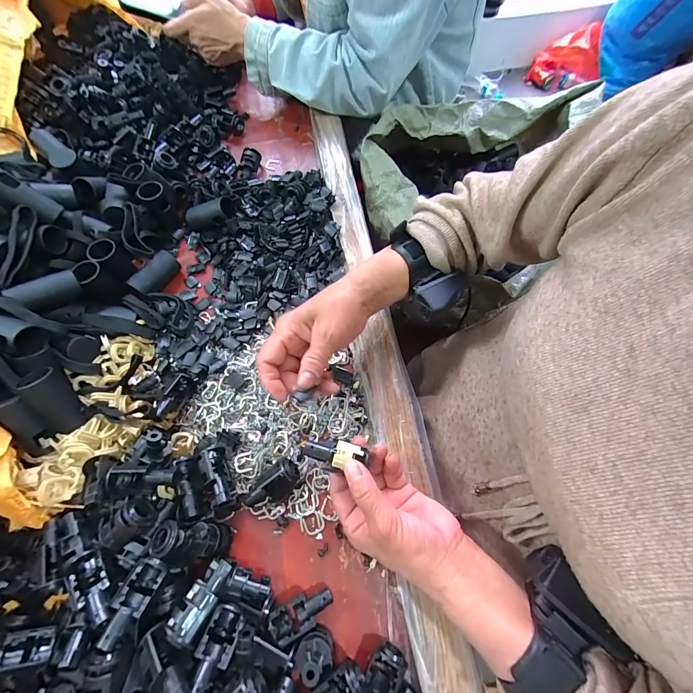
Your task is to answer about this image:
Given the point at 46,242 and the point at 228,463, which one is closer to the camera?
the point at 228,463

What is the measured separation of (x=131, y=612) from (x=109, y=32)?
82.9 cm

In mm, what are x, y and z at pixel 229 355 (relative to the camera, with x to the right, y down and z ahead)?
(-131, 10, 369)

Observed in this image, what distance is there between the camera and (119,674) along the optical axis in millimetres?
223

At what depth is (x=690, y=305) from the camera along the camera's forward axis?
0.162m

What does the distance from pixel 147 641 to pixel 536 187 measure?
1.423ft

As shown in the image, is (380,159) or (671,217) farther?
(380,159)

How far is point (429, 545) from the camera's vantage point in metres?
0.231

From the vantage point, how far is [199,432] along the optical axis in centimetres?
34.3

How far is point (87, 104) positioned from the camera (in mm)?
473

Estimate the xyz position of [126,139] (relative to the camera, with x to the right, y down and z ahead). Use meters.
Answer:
(-0.317, -0.297, 0.474)

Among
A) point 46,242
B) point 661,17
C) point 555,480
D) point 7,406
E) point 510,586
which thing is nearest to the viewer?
point 555,480

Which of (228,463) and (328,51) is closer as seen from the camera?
(228,463)

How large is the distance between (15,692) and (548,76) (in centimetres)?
222.0

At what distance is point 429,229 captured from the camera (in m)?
0.327

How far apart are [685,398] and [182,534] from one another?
1.103 feet

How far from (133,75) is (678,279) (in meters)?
0.692

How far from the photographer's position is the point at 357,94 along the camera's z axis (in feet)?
1.582

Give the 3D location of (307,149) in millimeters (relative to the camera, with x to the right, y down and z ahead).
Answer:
(-62, -315, 528)

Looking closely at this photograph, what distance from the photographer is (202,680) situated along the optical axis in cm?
22.3

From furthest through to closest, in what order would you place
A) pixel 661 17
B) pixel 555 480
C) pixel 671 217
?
1. pixel 661 17
2. pixel 555 480
3. pixel 671 217

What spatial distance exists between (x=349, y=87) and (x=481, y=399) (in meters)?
0.470

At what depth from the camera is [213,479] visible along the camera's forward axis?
298 mm
